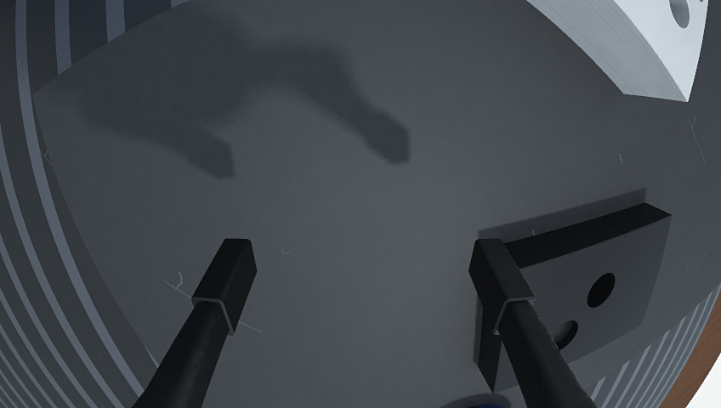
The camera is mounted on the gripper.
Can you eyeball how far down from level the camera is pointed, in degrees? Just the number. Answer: 70
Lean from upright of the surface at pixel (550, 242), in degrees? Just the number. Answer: 0
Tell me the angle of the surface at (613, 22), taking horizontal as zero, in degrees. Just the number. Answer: 90
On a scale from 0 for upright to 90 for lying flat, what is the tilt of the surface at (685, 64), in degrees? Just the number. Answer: 90
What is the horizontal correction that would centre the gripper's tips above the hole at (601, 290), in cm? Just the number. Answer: 15.4
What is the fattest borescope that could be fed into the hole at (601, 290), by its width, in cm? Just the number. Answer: 2.4
